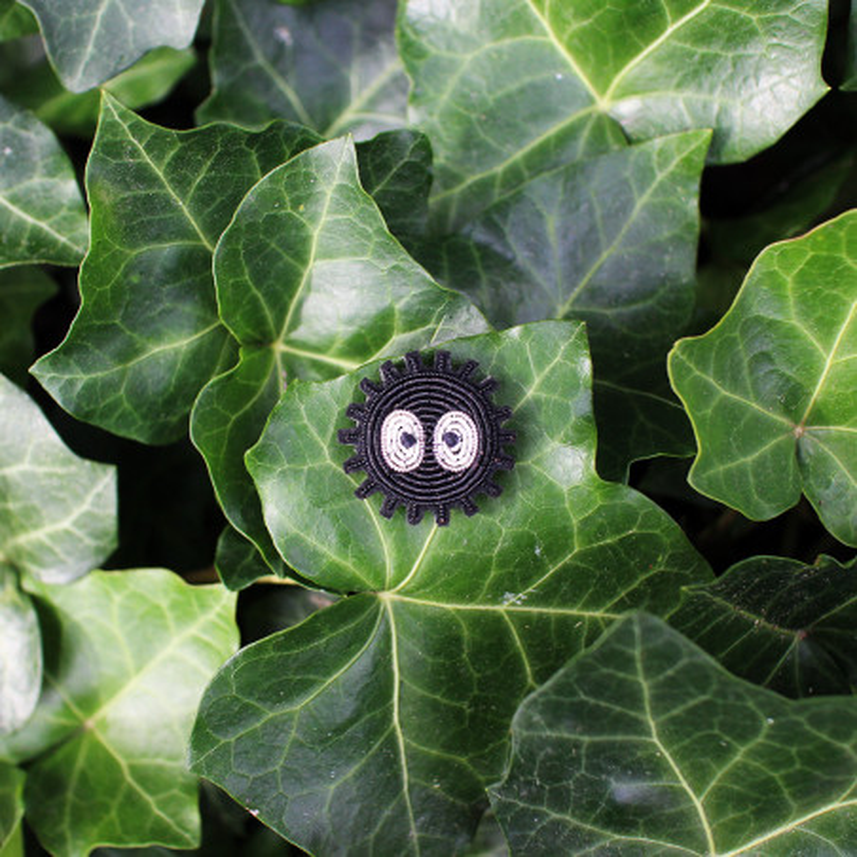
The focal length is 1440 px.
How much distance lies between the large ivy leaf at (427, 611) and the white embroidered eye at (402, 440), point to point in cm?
3.6cm
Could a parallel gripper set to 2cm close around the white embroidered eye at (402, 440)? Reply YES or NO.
YES
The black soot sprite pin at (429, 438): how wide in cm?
3.5cm
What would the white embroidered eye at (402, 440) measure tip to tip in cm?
1.2cm
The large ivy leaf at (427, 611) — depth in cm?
29.6cm
